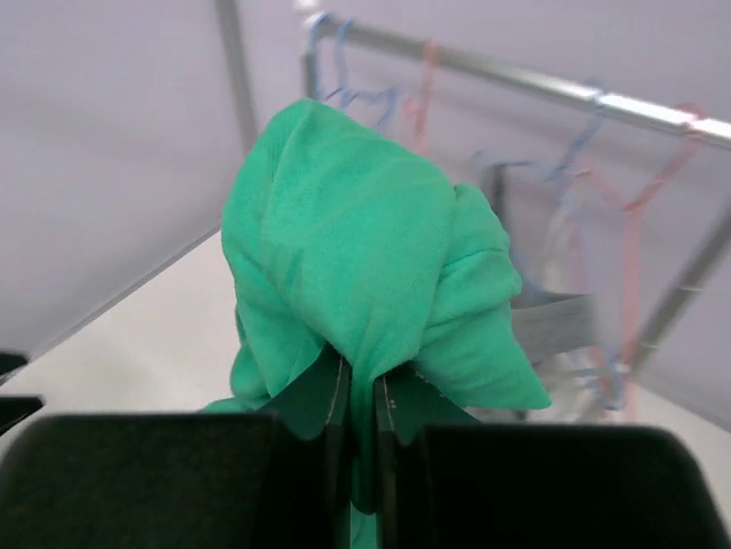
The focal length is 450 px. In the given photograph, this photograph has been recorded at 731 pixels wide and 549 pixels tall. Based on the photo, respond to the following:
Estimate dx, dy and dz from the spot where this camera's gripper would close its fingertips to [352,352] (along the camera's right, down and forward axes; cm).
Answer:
(-0.2, -0.1, -4.6)

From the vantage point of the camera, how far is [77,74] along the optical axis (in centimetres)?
68.0

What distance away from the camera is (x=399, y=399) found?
0.083 metres

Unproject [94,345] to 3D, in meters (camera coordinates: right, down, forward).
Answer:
(-0.495, 0.119, 0.801)

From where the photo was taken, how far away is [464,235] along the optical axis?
0.409 feet

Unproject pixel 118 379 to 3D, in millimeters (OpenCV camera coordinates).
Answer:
(-426, 169, 756)

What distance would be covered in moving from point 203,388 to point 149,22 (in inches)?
24.35

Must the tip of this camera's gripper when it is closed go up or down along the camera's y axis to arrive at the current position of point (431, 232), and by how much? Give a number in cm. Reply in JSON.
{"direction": "up", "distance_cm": 3.0}

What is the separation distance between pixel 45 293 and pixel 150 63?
44.6 centimetres

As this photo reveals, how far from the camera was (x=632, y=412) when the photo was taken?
0.752 metres

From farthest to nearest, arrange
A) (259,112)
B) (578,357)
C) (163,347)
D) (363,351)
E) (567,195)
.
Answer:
(259,112)
(163,347)
(567,195)
(578,357)
(363,351)

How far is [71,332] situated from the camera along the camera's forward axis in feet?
2.739

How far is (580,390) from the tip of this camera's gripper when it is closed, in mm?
463

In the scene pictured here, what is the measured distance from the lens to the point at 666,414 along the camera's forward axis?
2.474 feet

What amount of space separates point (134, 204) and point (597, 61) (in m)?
0.814

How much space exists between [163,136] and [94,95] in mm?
151

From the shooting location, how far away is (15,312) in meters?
0.757

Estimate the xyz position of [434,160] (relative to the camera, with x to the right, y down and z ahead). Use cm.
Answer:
(11.8, -20.8, 77.5)

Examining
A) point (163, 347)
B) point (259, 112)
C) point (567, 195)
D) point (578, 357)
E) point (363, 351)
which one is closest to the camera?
point (363, 351)

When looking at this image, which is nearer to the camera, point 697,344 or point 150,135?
point 697,344

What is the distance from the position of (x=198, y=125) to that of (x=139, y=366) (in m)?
0.490

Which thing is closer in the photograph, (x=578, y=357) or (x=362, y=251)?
(x=362, y=251)

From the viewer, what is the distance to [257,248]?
11.9 centimetres

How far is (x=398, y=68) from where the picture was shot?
0.706 metres

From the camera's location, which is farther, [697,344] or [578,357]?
[697,344]

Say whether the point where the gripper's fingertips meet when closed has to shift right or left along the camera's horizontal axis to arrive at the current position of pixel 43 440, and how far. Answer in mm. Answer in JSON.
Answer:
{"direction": "left", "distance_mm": 23}

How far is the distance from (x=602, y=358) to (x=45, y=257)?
2.819 ft
